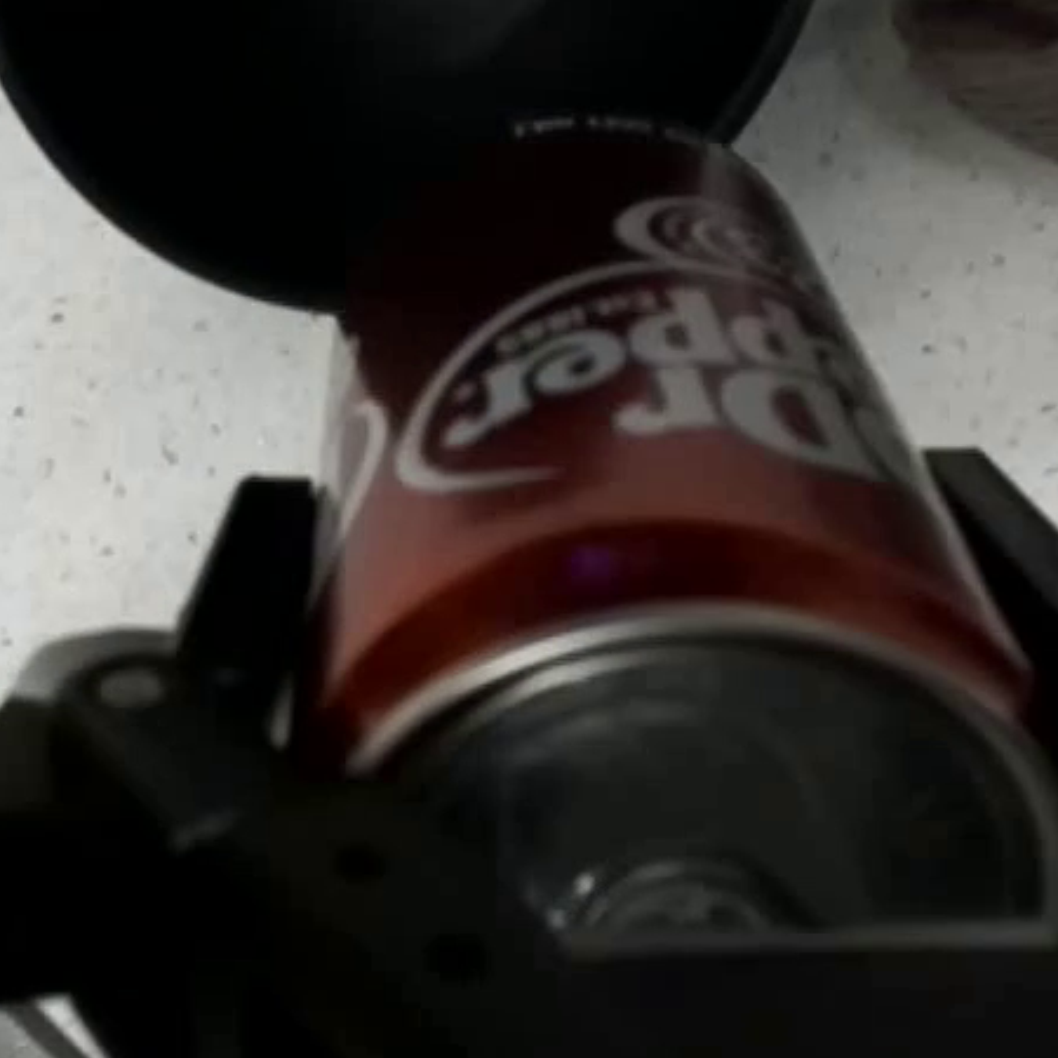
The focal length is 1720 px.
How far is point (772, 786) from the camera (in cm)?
12.4
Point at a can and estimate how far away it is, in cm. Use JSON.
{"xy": [673, 661], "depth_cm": 12.2}
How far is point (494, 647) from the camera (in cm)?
12.4
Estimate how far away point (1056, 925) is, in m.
0.124
